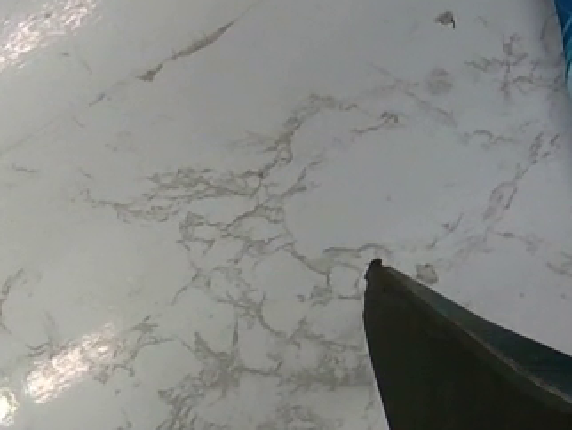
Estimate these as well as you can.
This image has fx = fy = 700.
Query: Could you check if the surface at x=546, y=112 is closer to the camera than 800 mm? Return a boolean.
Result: true
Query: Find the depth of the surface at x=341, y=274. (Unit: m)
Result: About 0.358 m.
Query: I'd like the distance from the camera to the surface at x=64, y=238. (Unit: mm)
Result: About 336 mm.
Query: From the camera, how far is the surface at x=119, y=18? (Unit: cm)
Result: Depth: 33.5 cm.
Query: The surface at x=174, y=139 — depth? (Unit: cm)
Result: Maybe 34.2 cm.
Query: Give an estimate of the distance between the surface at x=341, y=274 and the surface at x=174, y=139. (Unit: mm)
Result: I'd say 107 mm.
